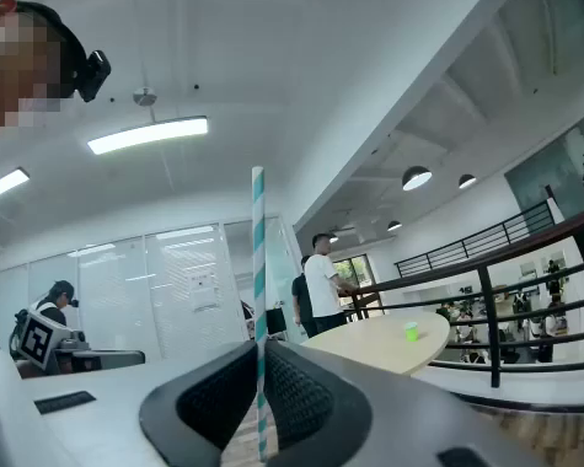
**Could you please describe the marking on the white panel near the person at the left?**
It has a black and white square marker that looks like a printed fiducial tag.

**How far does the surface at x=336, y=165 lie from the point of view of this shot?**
Around 1.81m.

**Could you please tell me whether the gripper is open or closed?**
Closed, or nearly so

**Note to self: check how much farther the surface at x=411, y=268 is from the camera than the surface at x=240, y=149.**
It's 3.99m deeper.

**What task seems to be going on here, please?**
The gripper seems to be holding a straw, perhaps to put it in the green cup.

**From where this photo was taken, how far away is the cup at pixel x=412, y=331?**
About 0.76m.

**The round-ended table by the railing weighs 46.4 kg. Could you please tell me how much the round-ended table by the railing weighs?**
46.4 kg

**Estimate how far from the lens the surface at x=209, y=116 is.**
2.03m from the camera.

